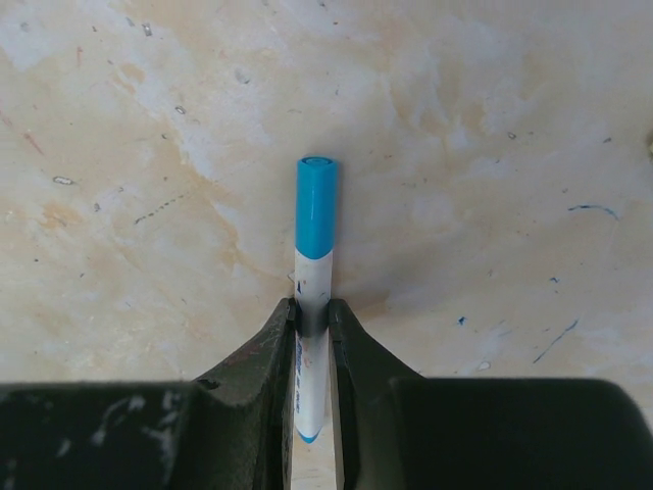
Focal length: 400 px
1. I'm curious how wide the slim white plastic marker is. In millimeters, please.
It's about 11 mm across.
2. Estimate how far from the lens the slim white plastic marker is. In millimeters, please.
117 mm or so.
